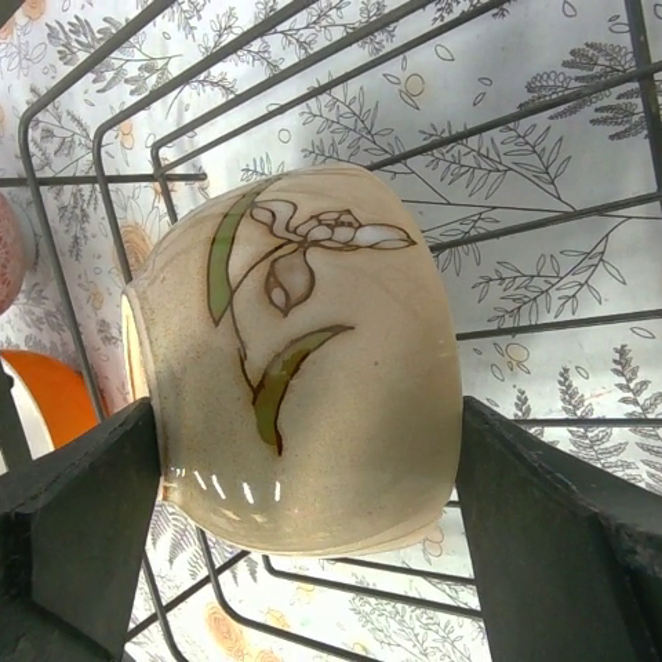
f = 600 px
Is it the orange bowl at pixel column 51, row 393 or the beige bowl at pixel column 299, row 359 that's farther from the camera?
=> The orange bowl is the farther one.
In the real world, how wide is the beige bowl at pixel column 299, row 359?
=> About 6.9 cm across.
